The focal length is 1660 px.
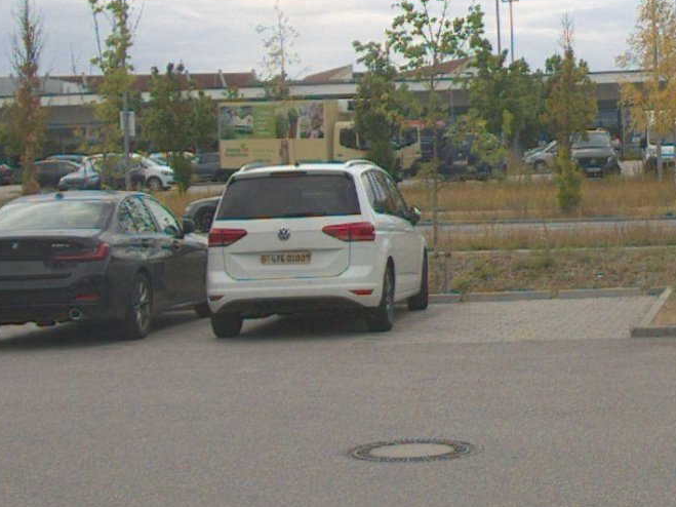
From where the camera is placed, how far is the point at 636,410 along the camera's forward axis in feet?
33.9

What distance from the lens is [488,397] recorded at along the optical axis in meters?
11.1

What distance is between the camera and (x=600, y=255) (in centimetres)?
2781

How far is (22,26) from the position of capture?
35486 mm

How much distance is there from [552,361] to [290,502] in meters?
5.61

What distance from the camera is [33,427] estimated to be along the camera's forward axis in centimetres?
1064

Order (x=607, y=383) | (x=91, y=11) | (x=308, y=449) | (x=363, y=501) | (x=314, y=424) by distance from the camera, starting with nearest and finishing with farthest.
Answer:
(x=363, y=501) → (x=308, y=449) → (x=314, y=424) → (x=607, y=383) → (x=91, y=11)

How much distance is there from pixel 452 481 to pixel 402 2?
54.4 ft

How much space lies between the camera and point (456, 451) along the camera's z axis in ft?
29.6

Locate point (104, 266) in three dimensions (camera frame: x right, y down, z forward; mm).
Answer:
(-2209, 109, 16474)

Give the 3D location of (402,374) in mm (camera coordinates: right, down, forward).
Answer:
(488, 868, 12632)

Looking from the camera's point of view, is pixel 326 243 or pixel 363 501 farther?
pixel 326 243

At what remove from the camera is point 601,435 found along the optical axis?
9307 mm

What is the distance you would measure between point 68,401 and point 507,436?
3.69 metres

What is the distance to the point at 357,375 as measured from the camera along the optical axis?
1281 centimetres

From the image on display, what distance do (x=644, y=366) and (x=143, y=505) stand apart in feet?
17.8

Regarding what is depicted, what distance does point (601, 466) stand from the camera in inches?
328

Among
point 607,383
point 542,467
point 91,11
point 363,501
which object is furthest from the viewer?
point 91,11

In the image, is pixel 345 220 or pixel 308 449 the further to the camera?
pixel 345 220

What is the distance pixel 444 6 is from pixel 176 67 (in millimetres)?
39419

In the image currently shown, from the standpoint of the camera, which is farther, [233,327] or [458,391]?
[233,327]

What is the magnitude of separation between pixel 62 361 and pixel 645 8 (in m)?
40.3

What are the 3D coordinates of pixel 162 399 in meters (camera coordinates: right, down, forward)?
(-1.18, 0.95, 11.79)
